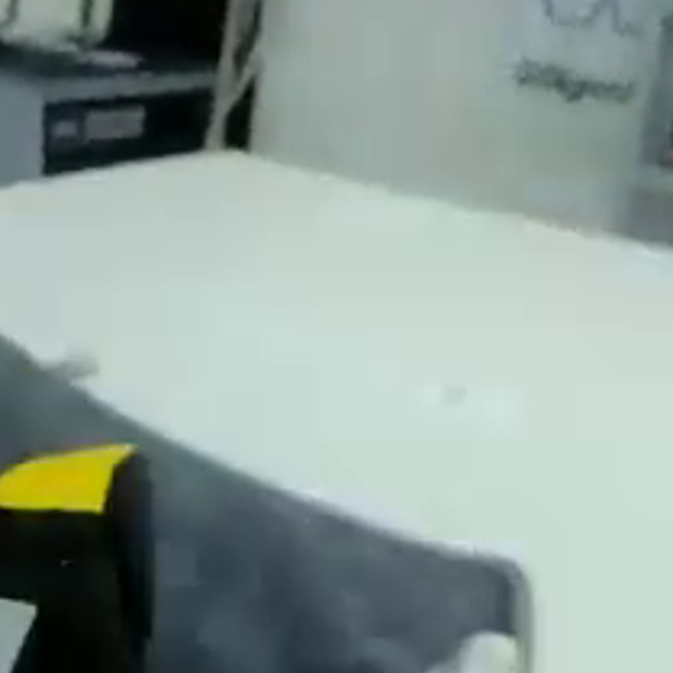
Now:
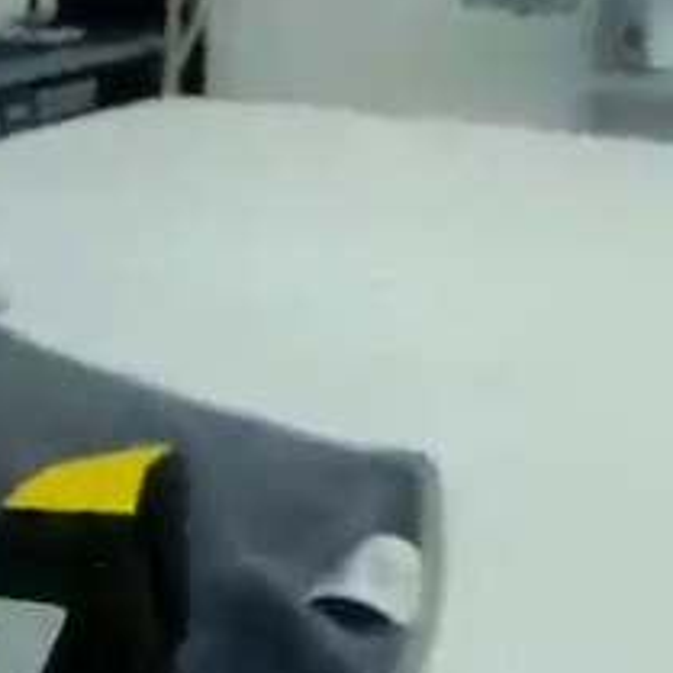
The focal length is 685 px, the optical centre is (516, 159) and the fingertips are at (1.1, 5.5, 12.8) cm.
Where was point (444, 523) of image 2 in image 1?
[534, 626]
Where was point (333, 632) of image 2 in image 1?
out of view
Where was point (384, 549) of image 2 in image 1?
[490, 644]
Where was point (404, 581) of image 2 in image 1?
[505, 672]
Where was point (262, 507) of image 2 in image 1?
[374, 600]
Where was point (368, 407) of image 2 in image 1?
[456, 511]
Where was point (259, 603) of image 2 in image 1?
out of view
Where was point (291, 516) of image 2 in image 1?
[396, 607]
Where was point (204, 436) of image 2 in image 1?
[307, 528]
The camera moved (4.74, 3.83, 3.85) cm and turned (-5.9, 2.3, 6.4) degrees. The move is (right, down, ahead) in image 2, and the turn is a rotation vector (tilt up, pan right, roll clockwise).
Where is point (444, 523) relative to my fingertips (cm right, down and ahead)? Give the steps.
Same point in image 1: (534, 626)
Lens distortion: too large to triangulate
Depth by eye ≈ 25.0 cm
Right of the camera ≈ -3.0 cm
Down from the camera ≈ 14.8 cm
Offset = (right, down, depth) − fingertips = (-3.0, 14.8, 25.0) − (1.1, 5.5, 12.8) = (-4.1, 9.3, 12.2) cm
Between the fingers? no
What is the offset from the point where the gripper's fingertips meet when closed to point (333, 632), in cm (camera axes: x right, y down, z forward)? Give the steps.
Same point in image 1: out of view, so can't triangulate
Depth by eye ≈ 18.1 cm
Right of the camera ≈ -6.1 cm
Down from the camera ≈ 15.7 cm
Offset = (right, down, depth) − fingertips = (-6.1, 15.7, 18.1) − (1.1, 5.5, 12.8) = (-7.2, 10.2, 5.3) cm
Between the fingers? no
